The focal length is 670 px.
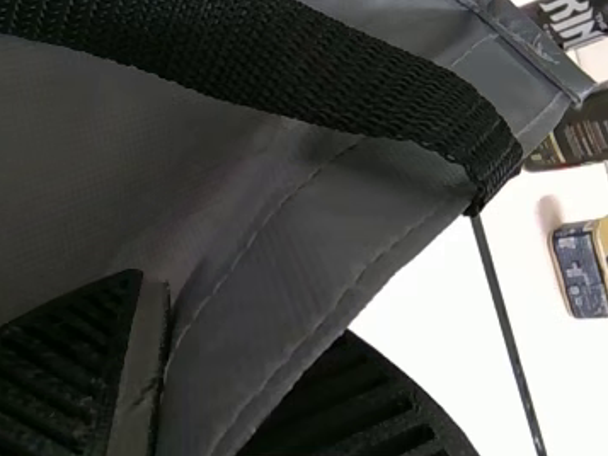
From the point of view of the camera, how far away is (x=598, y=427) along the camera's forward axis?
0.708 m

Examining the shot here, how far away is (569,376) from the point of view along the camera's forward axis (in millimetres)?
681

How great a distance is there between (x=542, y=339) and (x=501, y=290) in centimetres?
7.9

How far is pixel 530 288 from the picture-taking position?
65.5 centimetres

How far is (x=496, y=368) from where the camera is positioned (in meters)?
0.593

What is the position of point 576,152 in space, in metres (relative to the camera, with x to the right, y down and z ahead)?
(0.247, -0.069, 0.639)

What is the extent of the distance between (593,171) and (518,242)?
0.206m

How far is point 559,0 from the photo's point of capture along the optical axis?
0.621 metres

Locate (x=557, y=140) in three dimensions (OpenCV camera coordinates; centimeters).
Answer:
(23.3, -8.1, 64.6)

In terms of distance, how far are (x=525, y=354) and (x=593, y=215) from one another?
228 mm

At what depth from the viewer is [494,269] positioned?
2.018 feet

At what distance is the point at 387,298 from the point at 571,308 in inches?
11.25

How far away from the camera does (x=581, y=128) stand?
0.626m

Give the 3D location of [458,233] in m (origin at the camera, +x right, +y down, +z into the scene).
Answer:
(0.131, 0.005, 0.586)

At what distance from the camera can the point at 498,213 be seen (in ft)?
2.086

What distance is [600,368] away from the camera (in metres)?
0.730
